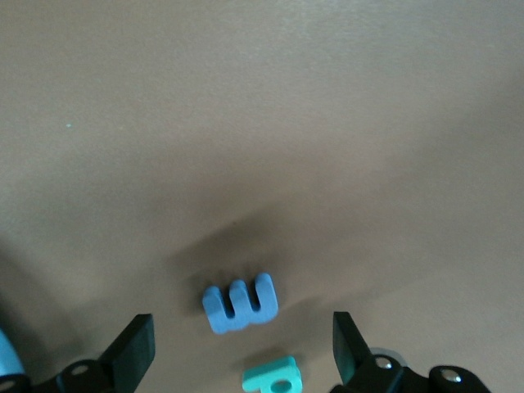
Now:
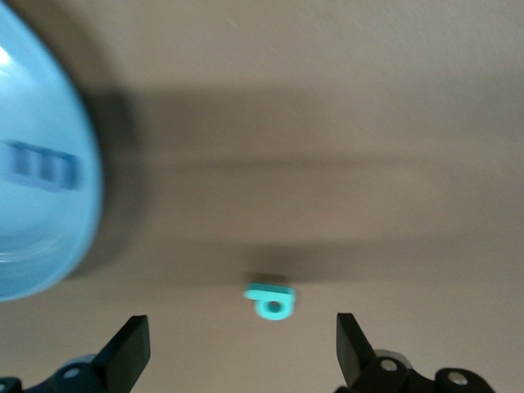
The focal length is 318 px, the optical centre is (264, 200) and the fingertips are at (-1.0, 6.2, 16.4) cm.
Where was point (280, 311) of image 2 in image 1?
[289, 388]
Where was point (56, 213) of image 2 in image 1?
out of view
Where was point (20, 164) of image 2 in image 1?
out of view
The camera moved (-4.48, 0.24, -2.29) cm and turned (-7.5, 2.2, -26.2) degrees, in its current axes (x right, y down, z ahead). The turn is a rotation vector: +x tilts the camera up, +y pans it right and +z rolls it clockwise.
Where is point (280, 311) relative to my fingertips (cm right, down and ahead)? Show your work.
Same point in image 1: (289, 388)
Lens distortion: small
Without the rotation = (289, 388) rotated by (7.5, -2.2, 26.2) degrees = (205, 327)
Disparity in x = 205 - 280 = -75 px
Pixels from centre = 205 - 264 = -59 px
Depth = (focal length * move right - pixels from centre * move ahead) / disparity = (318 * (-4.48) - (-59) * (-2.29)) / (-75) = (-1424.64 - 135.11) / (-75) = -1559.75 / (-75) = 20.8 cm
Right of the camera = (x - centre x) * depth / focal length = (280 - 264) * 20.8 / 318 = 1.0 cm
Down from the camera = (y - centre y) * depth / focal length = (311 - 200) * 20.8 / 318 = 7.3 cm
From the fingertips = (right, down, depth) - fingertips = (1.0, 7.3, 20.8) - (-1.0, 6.2, 16.4) = (2.0, 1.1, 4.4) cm
Between the fingers? no
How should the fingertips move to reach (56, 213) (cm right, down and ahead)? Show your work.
Same point in image 1: out of view, so can't triangulate
Estimated depth ~ 19.2 cm
Right of the camera = (x - centre x) * depth / focal length = (56 - 264) * 19.2 / 318 = -12.6 cm
Down from the camera = (y - centre y) * depth / focal length = (213 - 200) * 19.2 / 318 = 0.8 cm
From the fingertips = (right, down, depth) - fingertips = (-12.6, 0.8, 19.2) - (-1.0, 6.2, 16.4) = (-11.6, -5.4, 2.8) cm
Between the fingers? no
